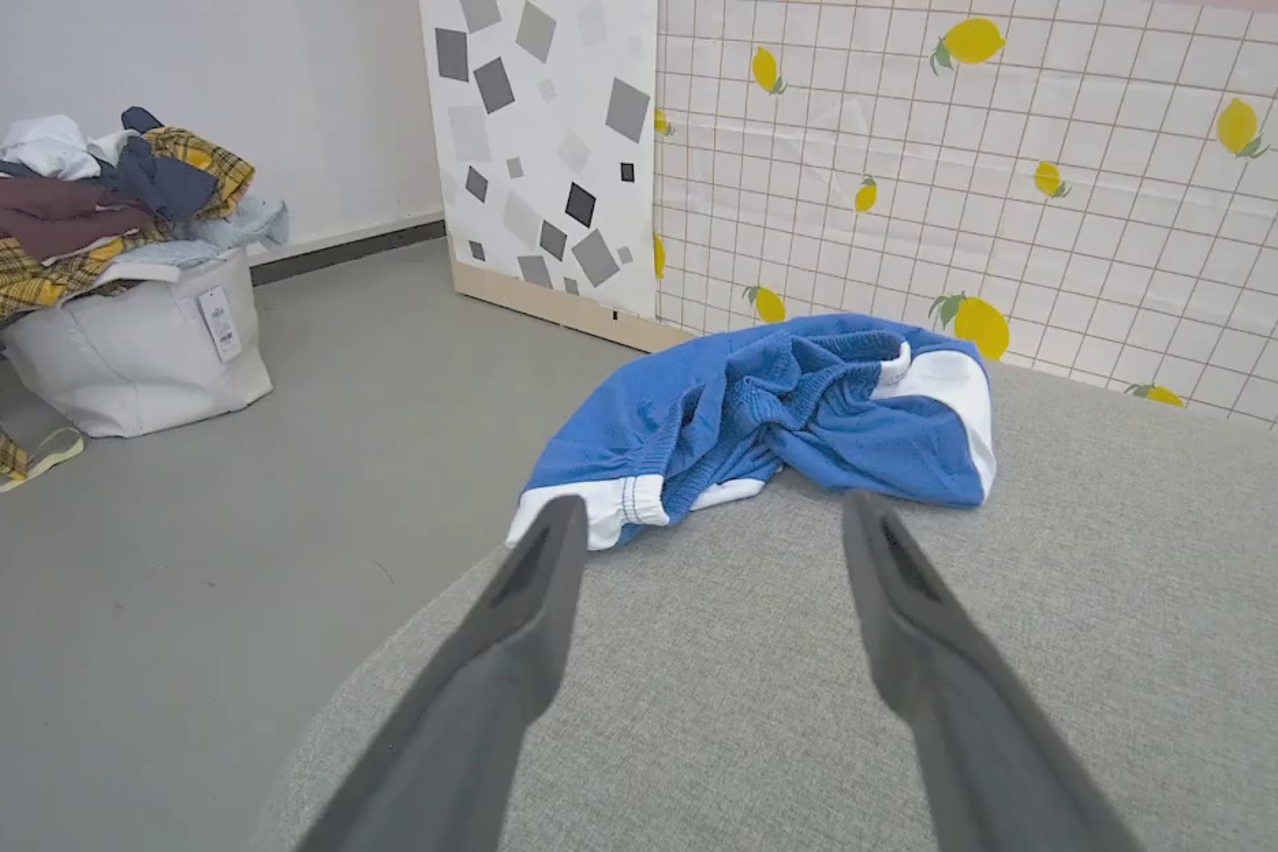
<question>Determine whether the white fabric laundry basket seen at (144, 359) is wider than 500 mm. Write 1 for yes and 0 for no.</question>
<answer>0</answer>
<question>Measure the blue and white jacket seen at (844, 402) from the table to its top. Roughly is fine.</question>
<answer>Approximately 60 mm.</answer>
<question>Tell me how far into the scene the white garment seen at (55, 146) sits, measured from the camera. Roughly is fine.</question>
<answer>Approximately 851 mm.</answer>
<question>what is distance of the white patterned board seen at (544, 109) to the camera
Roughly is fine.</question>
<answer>Approximately 1162 mm.</answer>
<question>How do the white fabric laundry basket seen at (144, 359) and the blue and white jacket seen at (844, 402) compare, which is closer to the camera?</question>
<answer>The blue and white jacket.</answer>
